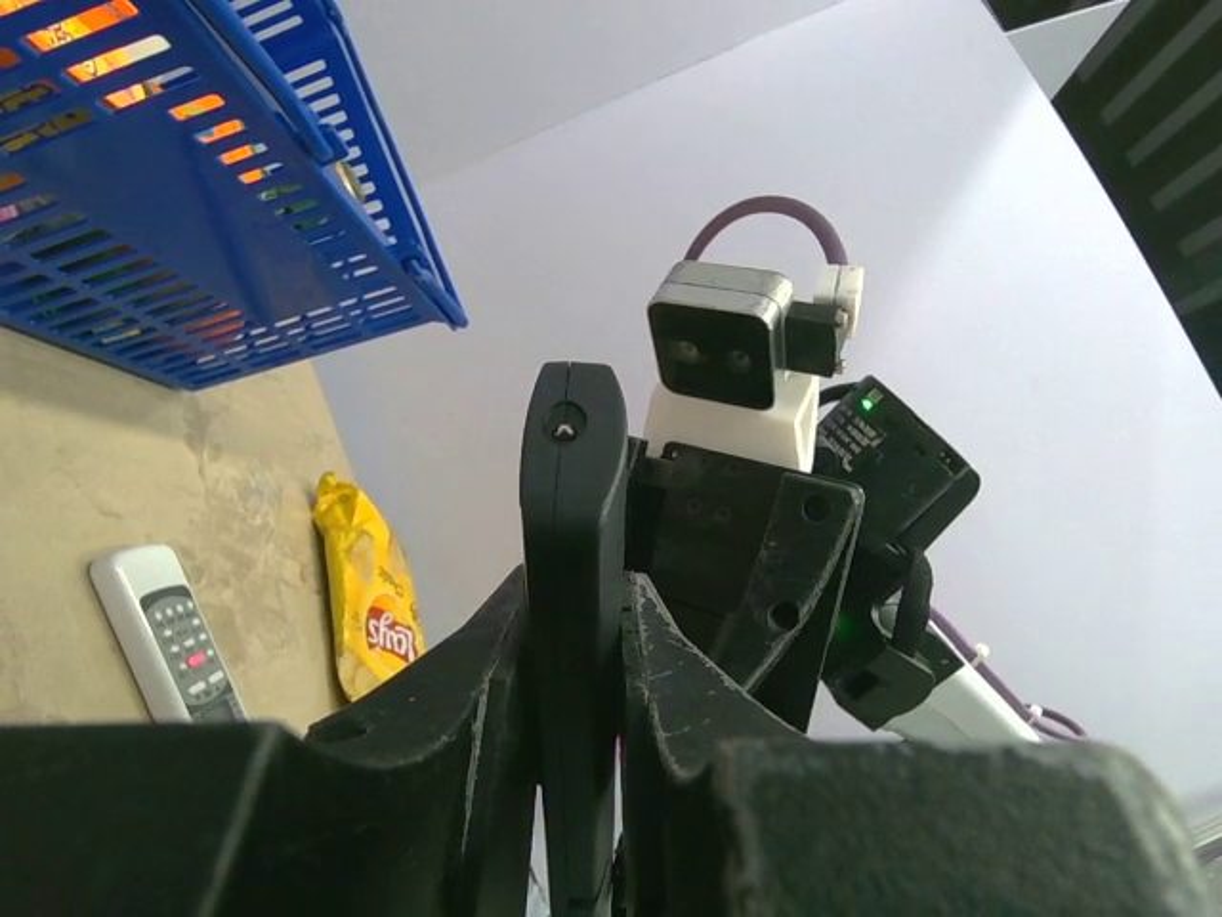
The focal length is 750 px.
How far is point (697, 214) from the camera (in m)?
0.89
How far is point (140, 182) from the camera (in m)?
0.31
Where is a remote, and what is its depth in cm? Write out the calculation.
Pixel: (168, 635)
Opposite edges: (127, 658), (205, 623)
Apparent size = sqrt((205 - 127)^2 + (658 - 623)^2) = 85 px
Physical size ≈ 4.6 cm
Depth = focal length * physical size / apparent size = 750 * 4.6 / 85 = 40.6 cm
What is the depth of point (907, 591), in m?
0.33
